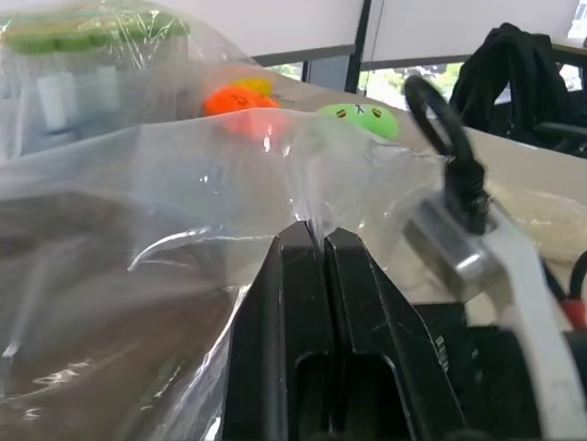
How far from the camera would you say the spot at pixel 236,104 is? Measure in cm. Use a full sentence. Seen from the camera, the spot at pixel 236,104 lies at a depth of 40.3cm.
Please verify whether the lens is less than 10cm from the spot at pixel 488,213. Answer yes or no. no
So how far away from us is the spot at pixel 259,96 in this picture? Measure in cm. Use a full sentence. The range from the camera to the spot at pixel 259,96 is 42.5cm.
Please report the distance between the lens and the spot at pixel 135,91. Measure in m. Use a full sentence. The spot at pixel 135,91 appears at a camera distance of 0.334m.
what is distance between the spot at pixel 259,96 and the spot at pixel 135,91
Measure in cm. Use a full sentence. distance from the spot at pixel 259,96 to the spot at pixel 135,91 is roughly 13.1cm
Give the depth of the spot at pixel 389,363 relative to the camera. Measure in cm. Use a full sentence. The spot at pixel 389,363 lies at roughly 6.0cm from the camera.
